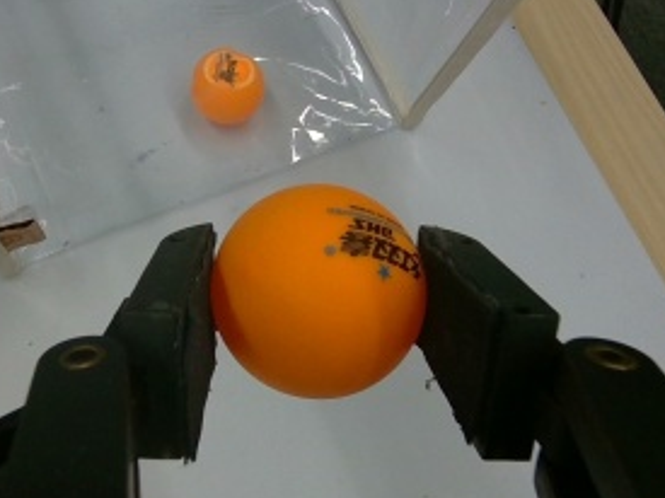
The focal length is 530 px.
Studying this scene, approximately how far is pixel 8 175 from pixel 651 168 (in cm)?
41.6

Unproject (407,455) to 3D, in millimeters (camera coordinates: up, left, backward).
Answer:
(-107, -38, -282)

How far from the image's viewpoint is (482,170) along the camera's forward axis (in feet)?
1.096

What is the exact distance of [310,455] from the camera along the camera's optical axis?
0.269 meters

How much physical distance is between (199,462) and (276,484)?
40 millimetres

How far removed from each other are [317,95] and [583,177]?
0.177 metres

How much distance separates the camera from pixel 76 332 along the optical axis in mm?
252

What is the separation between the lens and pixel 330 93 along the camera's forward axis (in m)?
0.320

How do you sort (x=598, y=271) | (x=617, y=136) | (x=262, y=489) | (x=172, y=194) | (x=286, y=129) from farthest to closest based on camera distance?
1. (x=617, y=136)
2. (x=598, y=271)
3. (x=286, y=129)
4. (x=172, y=194)
5. (x=262, y=489)

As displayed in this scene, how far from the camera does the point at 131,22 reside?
0.975 ft

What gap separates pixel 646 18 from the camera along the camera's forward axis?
132.0 centimetres

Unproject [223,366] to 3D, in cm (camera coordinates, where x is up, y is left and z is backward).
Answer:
(-6.0, 5.7, -26.8)

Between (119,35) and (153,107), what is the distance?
0.051 meters

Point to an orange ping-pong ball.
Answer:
(320,305)

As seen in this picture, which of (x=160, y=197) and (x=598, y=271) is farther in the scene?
(x=598, y=271)

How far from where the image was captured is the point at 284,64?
31.7cm

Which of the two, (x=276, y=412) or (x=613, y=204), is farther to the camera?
(x=613, y=204)

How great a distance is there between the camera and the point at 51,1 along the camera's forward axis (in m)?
0.287
